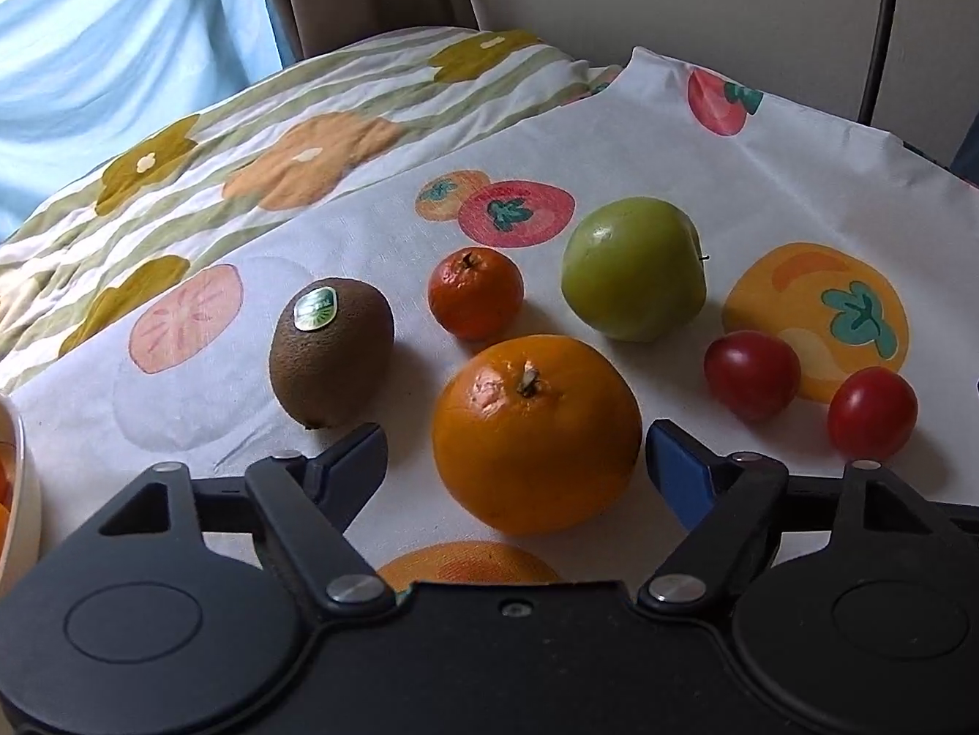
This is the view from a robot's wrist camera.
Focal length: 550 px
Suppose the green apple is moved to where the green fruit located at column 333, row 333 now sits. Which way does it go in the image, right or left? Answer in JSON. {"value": "left"}
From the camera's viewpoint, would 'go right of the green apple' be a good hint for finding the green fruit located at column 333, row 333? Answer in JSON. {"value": "no"}
